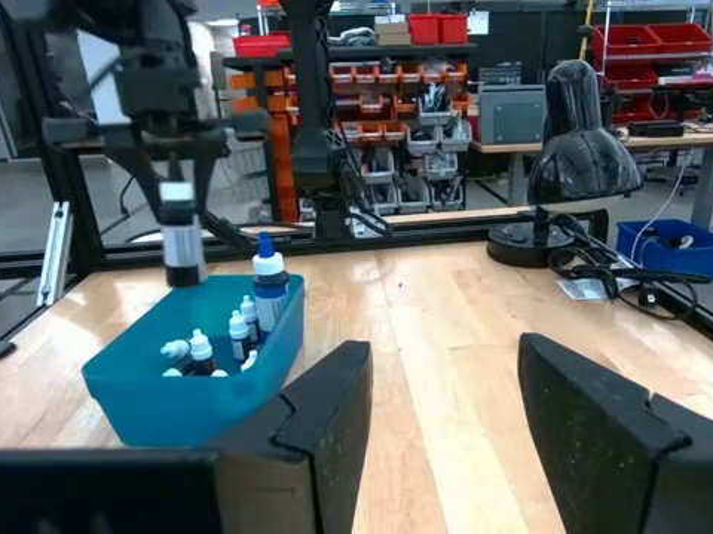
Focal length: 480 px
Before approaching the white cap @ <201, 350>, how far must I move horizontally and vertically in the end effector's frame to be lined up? The in-plane displacement from the gripper axis to the white cap @ <201, 350> amounts to 17.8 centimeters to the left and 14.8 centimeters down.
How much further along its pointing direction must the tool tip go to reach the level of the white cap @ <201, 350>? Close to 25.4 centimeters.
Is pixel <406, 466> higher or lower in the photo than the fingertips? In the photo, pixel <406, 466> appears lower than the fingertips.
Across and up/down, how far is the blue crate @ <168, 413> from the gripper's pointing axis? Move the gripper 17.5 centimeters to the left and 15.8 centimeters down.
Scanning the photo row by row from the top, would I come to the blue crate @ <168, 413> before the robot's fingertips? No.
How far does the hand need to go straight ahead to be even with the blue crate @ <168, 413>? 18.4 centimeters ahead.
